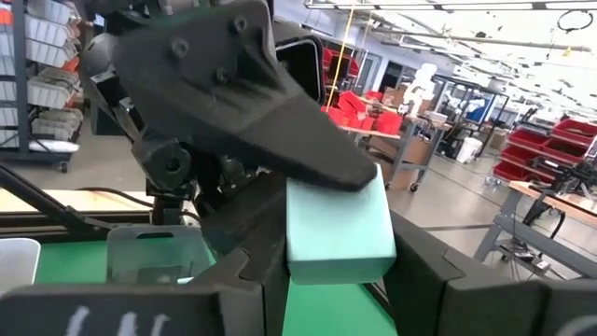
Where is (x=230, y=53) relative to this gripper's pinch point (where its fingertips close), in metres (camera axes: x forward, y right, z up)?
(0.001, -0.036, 0.061)

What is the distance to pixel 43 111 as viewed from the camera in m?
2.254

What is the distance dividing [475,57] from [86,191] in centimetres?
586.8

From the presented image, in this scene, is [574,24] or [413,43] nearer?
[574,24]

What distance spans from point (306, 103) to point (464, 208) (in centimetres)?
459.2

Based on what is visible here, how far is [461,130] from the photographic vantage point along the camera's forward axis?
556.0 centimetres

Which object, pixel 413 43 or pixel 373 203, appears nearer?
pixel 373 203

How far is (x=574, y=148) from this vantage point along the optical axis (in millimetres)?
4839

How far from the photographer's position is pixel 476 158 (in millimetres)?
5799

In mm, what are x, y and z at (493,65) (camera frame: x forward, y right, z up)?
(5016, 3265, 1755)

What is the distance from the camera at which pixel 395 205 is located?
11.455 feet

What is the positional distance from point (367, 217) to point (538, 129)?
674.0cm

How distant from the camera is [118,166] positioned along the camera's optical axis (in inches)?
98.84

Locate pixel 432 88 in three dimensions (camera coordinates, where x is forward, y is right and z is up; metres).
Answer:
(3.584, 1.584, 0.979)

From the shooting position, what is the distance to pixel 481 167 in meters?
5.776

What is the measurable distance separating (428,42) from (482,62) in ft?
3.220

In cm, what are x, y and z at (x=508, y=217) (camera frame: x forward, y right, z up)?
(240.6, 168.6, -37.7)

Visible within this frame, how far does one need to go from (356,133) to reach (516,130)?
3879 mm

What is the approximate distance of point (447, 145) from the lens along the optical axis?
5798 mm

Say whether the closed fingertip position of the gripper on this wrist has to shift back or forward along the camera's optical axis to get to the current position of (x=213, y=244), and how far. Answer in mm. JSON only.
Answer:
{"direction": "forward", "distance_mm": 31}

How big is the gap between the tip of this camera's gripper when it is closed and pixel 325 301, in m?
0.501

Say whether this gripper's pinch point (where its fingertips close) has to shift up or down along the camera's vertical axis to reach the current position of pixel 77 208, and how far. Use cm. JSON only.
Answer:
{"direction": "down", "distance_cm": 5.7}

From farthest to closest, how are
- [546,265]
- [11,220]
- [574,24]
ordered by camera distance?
[574,24] > [546,265] > [11,220]

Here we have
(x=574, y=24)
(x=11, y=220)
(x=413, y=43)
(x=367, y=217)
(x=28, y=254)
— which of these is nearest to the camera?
(x=367, y=217)

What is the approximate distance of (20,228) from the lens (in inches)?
19.43

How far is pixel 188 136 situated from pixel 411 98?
385.0 centimetres
